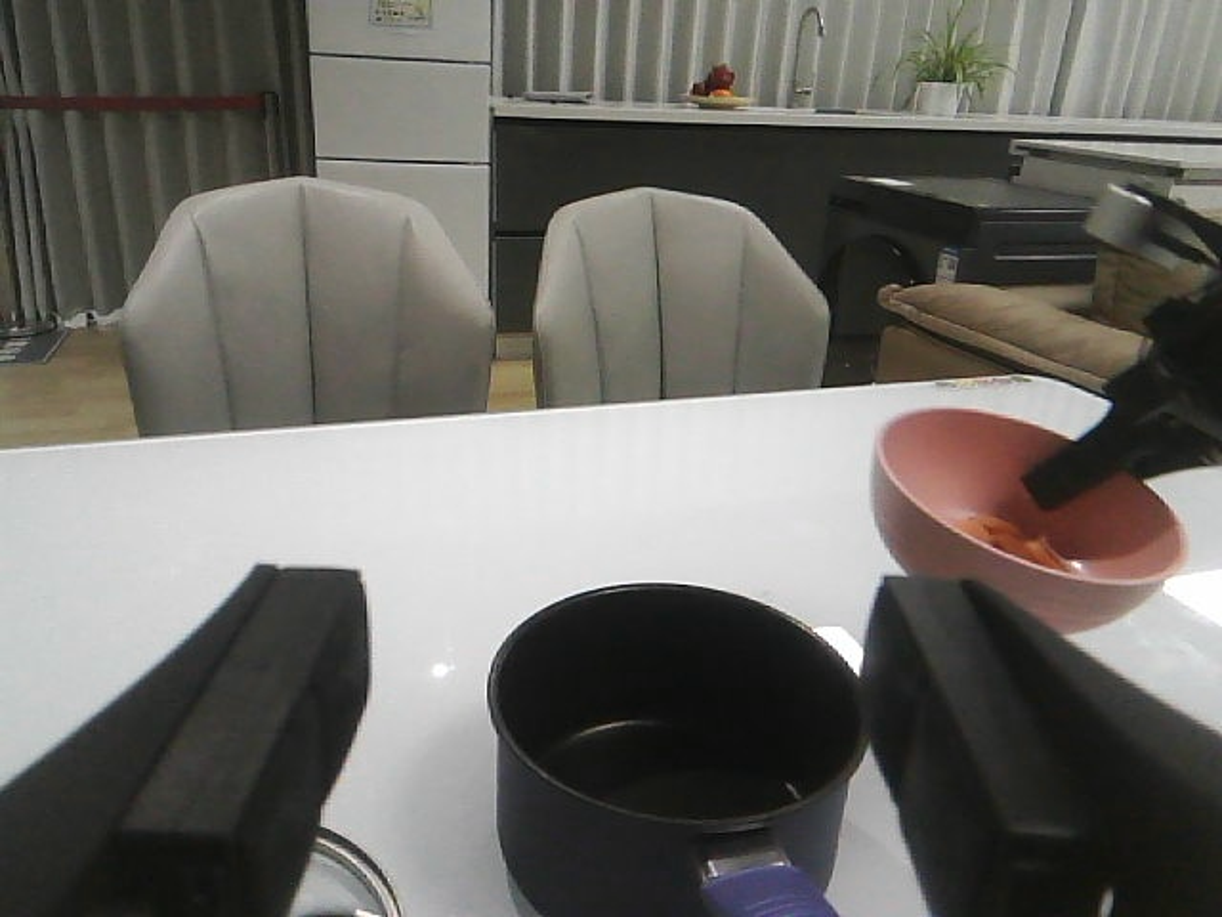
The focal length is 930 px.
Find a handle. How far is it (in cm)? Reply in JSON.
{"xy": [778, 889], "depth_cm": 32.1}
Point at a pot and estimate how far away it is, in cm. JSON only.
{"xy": [680, 736], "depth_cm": 50.4}
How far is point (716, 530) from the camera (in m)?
0.75
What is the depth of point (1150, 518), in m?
0.41
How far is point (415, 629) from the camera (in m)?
0.60
